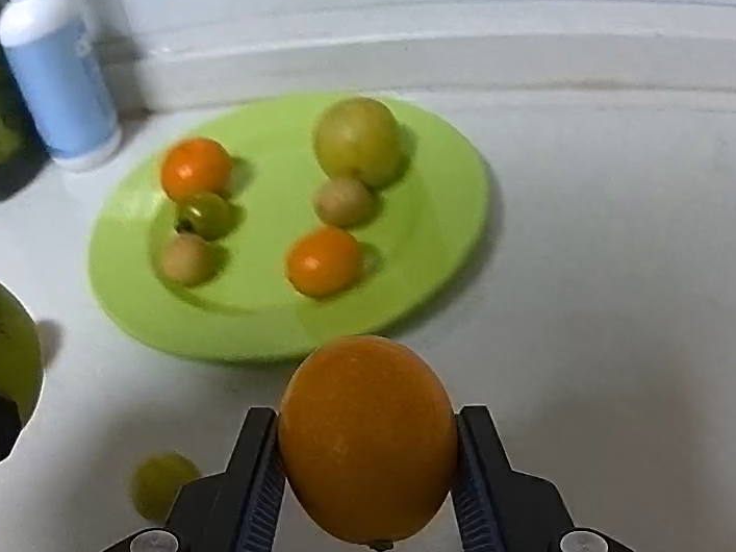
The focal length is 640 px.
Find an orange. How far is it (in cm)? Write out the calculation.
Pixel: (365, 421)
Opposite edges: (322, 347), (415, 532)
Size in the image = sqrt((415 - 322)^2 + (532 - 347)^2) = 207 px
True size: about 3.6 cm
Distance from the camera = focal length * true size / size in the image = 640 * 3.6 / 207 = 11.1 cm
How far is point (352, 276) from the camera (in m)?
0.29
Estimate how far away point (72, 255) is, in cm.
36.9
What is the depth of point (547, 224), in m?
0.33
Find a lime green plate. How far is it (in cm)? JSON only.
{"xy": [238, 318], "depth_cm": 29.6}
